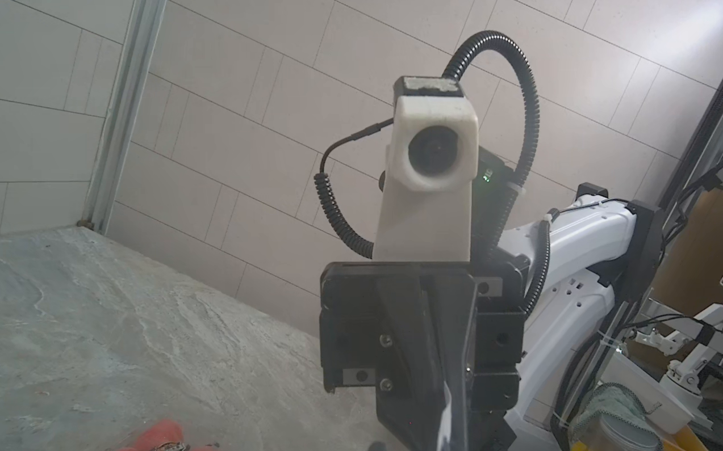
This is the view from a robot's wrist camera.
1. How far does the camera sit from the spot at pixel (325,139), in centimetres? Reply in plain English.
The distance between the lens and the spot at pixel (325,139) is 72.1 centimetres.
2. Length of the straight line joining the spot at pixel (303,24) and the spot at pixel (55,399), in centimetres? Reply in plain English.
distance from the spot at pixel (303,24) to the spot at pixel (55,399) is roughly 59.9 centimetres
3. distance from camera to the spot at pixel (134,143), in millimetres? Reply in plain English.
The depth of the spot at pixel (134,143) is 800 millimetres.
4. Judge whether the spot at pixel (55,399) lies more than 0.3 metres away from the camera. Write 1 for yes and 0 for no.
1
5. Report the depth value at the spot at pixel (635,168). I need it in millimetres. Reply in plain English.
The spot at pixel (635,168) sits 608 millimetres from the camera.
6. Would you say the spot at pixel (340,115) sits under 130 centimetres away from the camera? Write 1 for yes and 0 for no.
1
